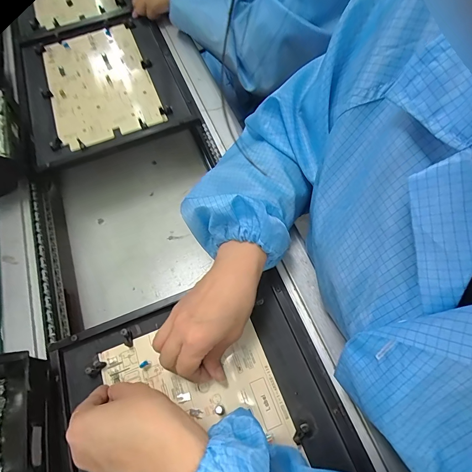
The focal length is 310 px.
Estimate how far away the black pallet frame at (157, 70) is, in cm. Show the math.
Edge pixels: (22, 115), (200, 115)
True span ≈ 31.8 cm
Apparent span = 200 − 22 = 178 px
Distance = focal length × true span ÷ apparent span = 310 × 31.8 ÷ 178 = 55.4 cm
